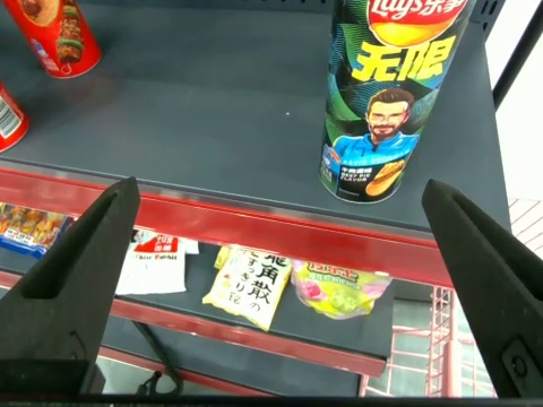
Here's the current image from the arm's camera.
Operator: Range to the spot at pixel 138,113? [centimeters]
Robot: That's 38.2cm.
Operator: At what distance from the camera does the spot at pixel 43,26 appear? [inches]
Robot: The spot at pixel 43,26 sits about 14.7in away.
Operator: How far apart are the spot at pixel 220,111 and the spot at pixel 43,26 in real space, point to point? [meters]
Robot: roughly 0.202m
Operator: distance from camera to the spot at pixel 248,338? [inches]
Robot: I'd estimate 26.8in.
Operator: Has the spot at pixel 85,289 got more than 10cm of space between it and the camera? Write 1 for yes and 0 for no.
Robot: 0
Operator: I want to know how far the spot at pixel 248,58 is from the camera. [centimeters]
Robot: The depth is 42.9cm.
